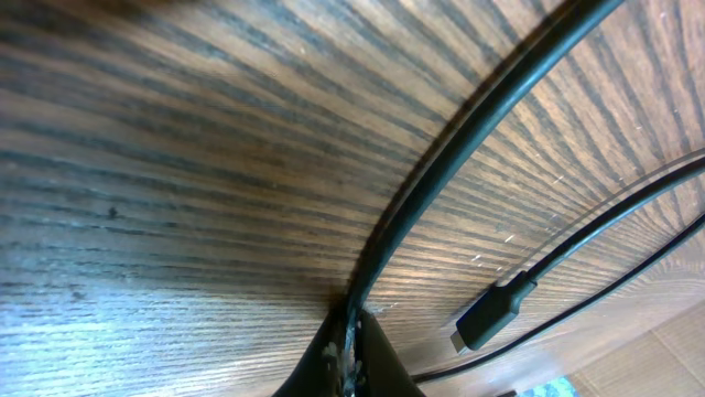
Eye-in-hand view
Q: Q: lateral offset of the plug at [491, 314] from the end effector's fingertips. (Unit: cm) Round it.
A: It's 5 cm right.
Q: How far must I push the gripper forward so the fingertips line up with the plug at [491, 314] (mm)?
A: 24 mm in the pointing direction.
